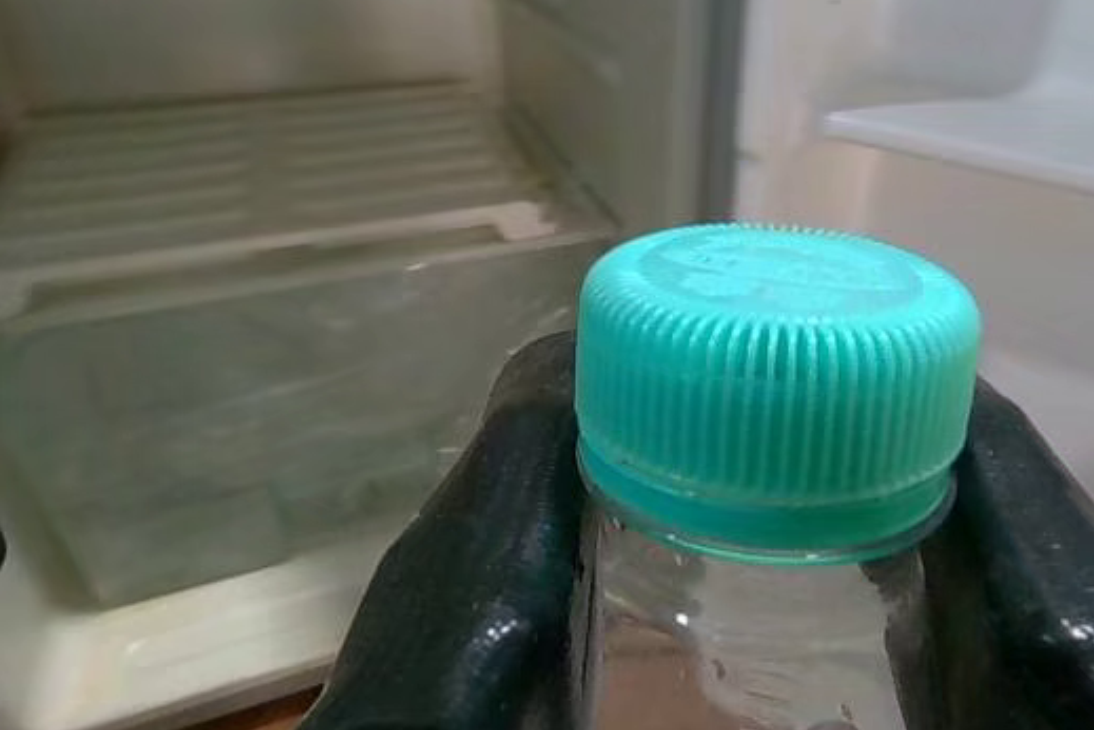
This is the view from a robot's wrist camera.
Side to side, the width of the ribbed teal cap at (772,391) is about 3.1 cm.
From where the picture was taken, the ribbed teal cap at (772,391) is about 5.9 cm away.
